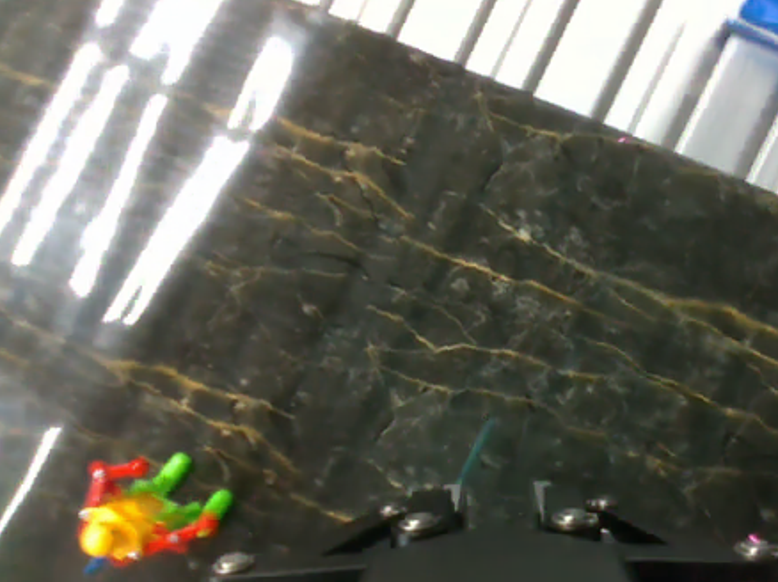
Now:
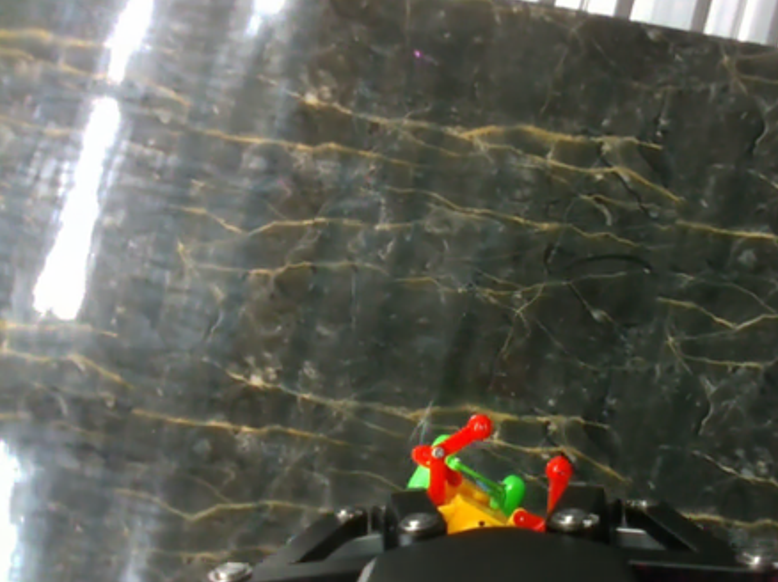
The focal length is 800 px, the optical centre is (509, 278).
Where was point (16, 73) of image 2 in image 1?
out of view
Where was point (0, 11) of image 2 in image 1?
out of view
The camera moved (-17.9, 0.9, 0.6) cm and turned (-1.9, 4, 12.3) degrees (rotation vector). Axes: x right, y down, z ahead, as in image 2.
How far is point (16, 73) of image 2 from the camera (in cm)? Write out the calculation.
Same point in image 1: out of view, so can't triangulate
Estimated depth ≈ 41.5 cm
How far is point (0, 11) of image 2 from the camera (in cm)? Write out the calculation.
Same point in image 1: out of view, so can't triangulate
Estimated depth ≈ 41.5 cm
